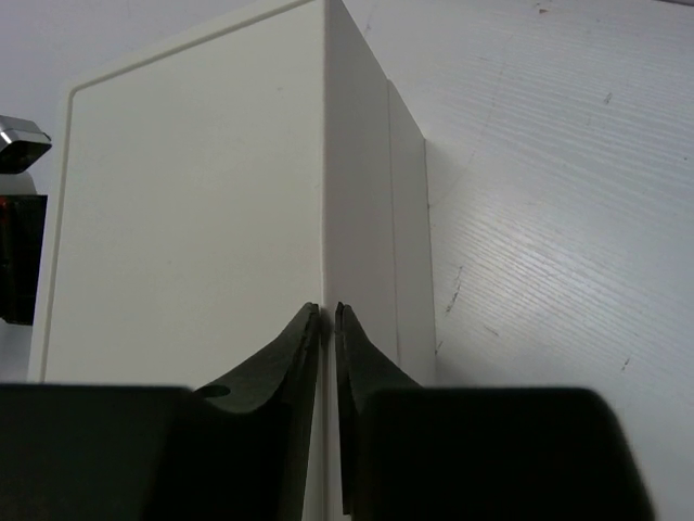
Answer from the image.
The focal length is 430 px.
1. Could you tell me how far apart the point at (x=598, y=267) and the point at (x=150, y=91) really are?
10.2 in.
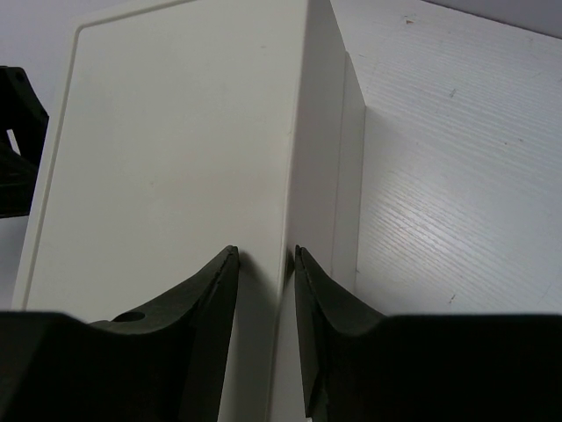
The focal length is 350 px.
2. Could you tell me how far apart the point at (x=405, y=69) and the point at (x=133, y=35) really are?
8.6 in.
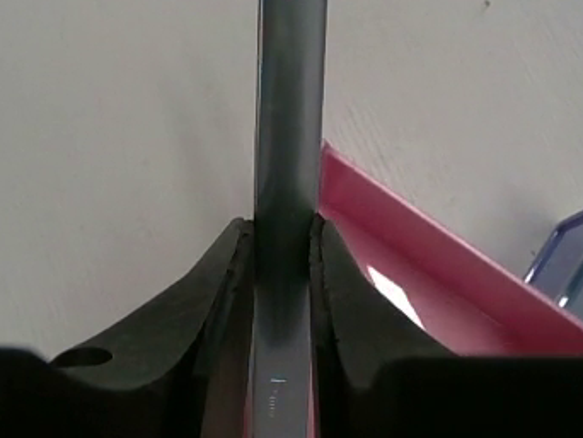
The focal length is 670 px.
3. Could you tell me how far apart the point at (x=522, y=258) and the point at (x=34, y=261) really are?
10.6 in.
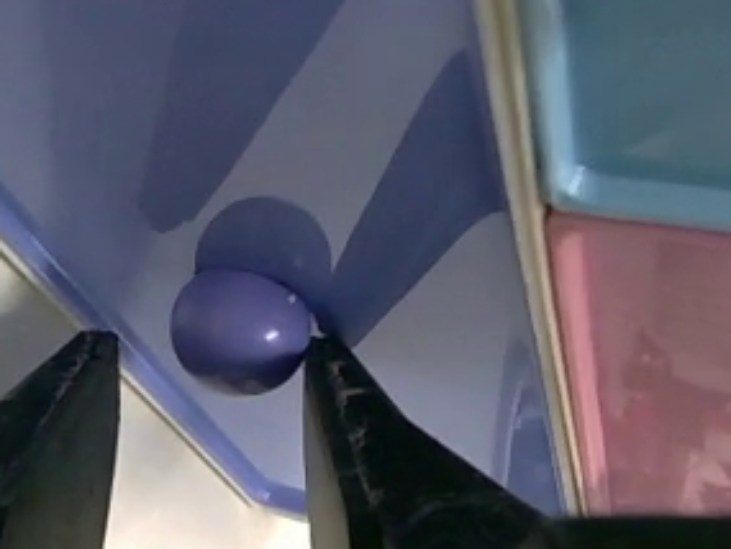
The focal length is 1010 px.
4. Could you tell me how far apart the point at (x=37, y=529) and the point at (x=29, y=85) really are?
2.0 in.
